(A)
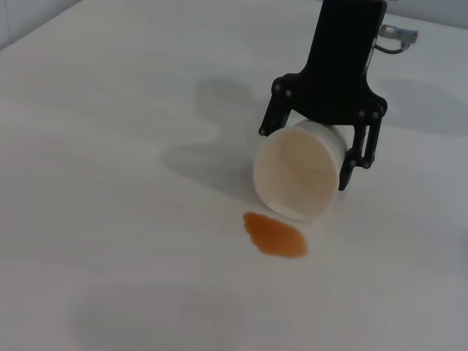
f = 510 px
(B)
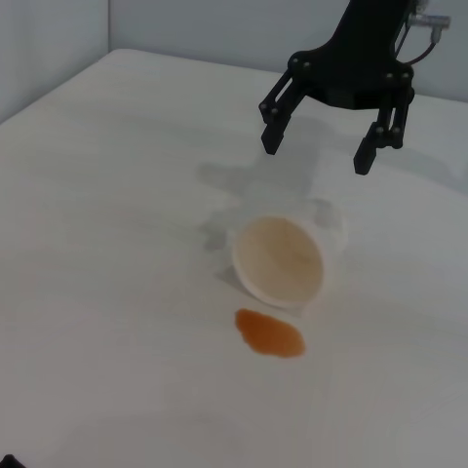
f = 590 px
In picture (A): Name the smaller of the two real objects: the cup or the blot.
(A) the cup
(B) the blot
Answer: B
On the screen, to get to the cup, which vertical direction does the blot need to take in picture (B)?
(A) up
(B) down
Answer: A
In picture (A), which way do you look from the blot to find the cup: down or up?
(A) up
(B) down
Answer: A
